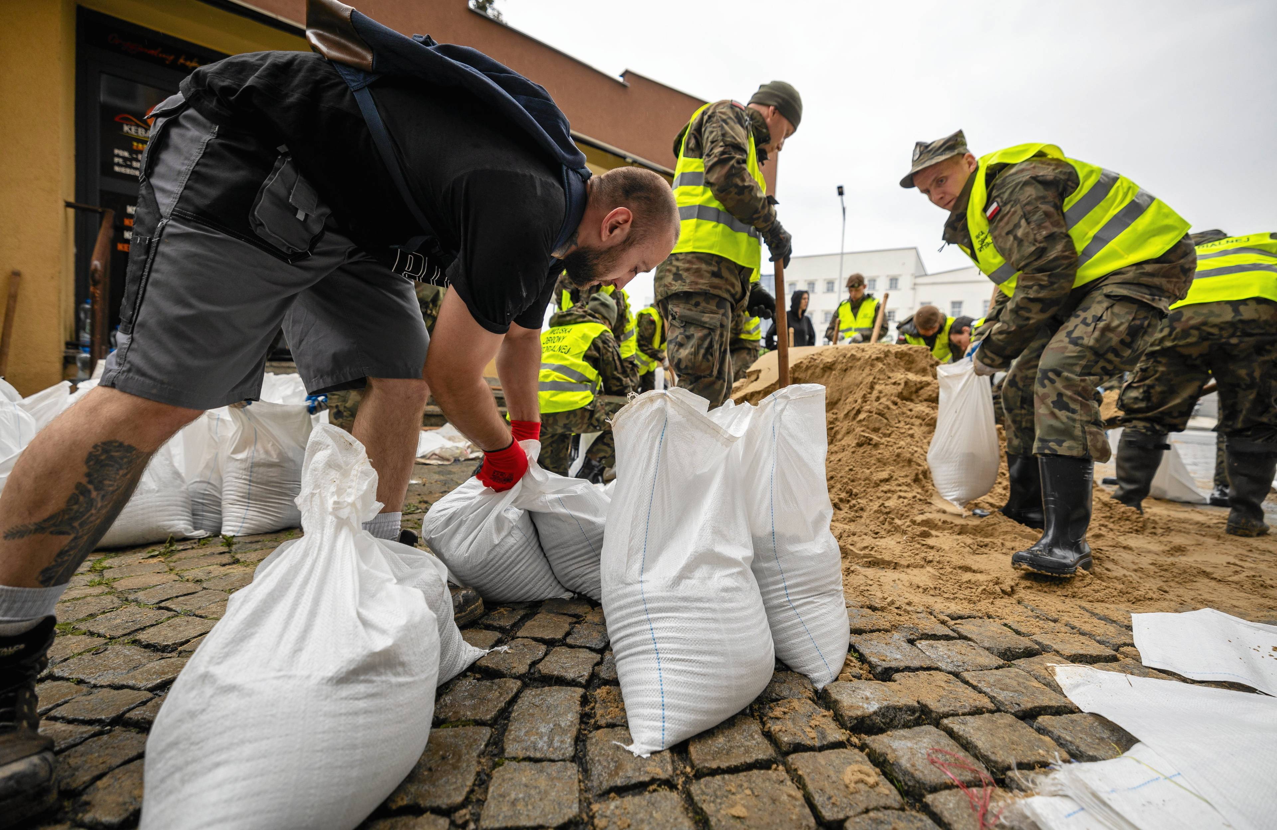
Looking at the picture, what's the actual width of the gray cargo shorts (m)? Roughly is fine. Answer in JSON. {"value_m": 0.4}
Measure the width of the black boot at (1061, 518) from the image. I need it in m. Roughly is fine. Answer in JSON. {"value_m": 0.1}
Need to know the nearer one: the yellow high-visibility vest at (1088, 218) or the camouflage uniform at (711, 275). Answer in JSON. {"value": "yellow high-visibility vest"}
